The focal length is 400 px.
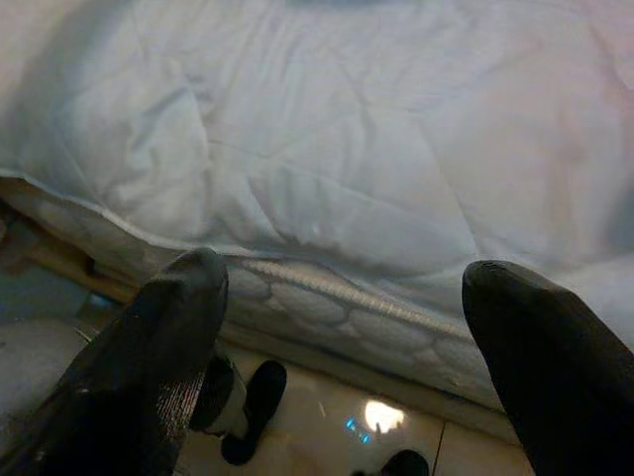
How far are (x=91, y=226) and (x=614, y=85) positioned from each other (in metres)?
0.427

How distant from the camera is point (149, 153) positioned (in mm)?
302

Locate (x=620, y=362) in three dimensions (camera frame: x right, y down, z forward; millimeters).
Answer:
(47, 20, 61)

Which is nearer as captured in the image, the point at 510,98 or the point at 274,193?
the point at 510,98

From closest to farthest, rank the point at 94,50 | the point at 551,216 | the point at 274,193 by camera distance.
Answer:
the point at 551,216
the point at 274,193
the point at 94,50

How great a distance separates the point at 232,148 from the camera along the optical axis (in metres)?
0.277

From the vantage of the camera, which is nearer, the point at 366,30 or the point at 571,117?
the point at 571,117

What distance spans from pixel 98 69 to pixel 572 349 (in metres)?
0.379

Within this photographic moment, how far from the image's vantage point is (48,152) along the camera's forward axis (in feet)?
1.121

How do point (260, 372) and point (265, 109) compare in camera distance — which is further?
point (260, 372)

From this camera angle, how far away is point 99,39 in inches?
13.45

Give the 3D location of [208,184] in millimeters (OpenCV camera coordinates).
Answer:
(-75, -35, 282)

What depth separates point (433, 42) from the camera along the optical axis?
0.839 feet

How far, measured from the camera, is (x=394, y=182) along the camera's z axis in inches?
9.37

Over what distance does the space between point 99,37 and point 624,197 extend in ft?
1.316

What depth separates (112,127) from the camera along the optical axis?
315mm

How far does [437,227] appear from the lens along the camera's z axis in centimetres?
23.1

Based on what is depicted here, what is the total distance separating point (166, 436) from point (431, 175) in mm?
201

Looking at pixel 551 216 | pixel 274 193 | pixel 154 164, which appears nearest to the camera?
pixel 551 216

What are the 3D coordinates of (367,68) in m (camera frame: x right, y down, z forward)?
(0.034, -0.108, 0.260)

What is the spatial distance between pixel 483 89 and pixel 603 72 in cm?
6.3

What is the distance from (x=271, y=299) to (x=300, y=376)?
49.8 centimetres

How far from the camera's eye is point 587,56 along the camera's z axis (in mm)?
226
